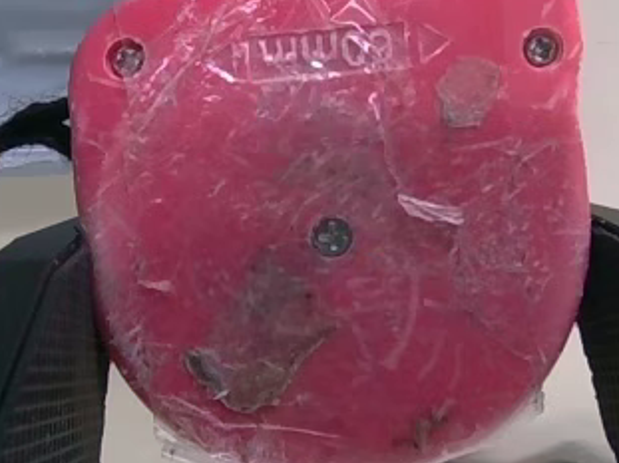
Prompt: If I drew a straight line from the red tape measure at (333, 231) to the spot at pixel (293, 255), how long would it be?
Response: 0.5 cm

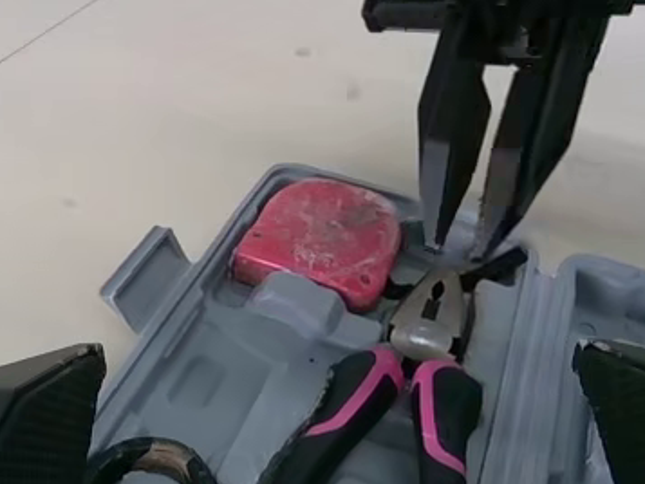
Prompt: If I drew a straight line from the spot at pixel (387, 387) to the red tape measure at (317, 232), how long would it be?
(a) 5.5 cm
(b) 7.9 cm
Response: (b) 7.9 cm

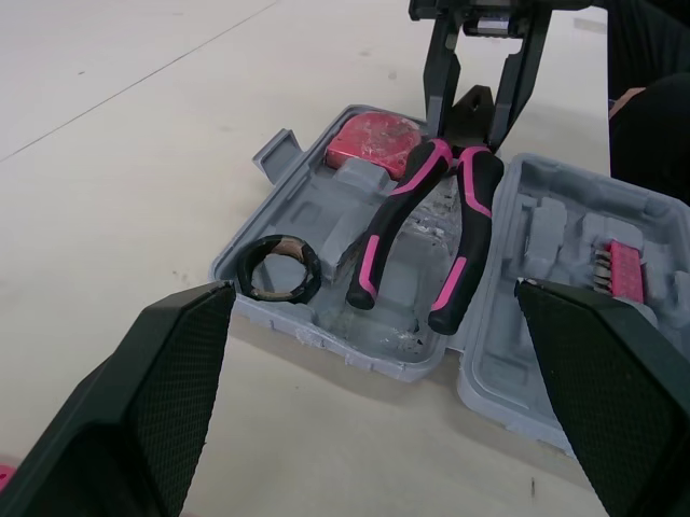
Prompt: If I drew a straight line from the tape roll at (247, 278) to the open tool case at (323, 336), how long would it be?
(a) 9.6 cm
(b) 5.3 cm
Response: (b) 5.3 cm

